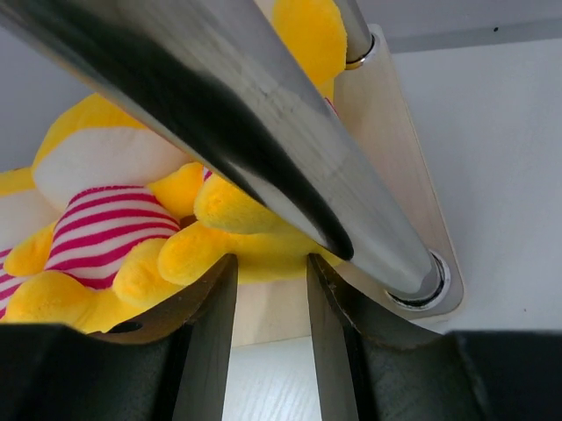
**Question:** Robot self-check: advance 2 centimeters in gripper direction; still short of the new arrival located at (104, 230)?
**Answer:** yes

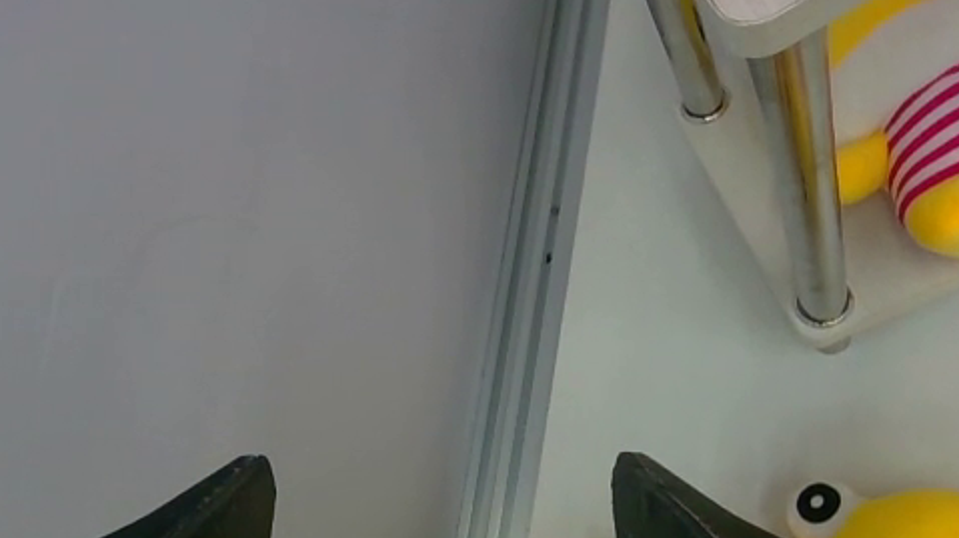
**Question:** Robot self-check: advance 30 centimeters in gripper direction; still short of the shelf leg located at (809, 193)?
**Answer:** no

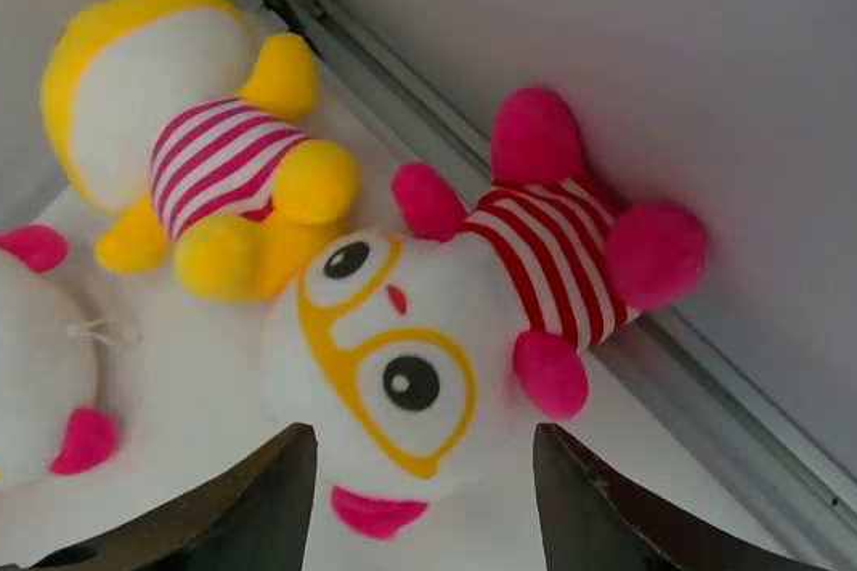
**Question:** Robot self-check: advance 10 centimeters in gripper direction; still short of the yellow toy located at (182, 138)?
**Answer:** yes

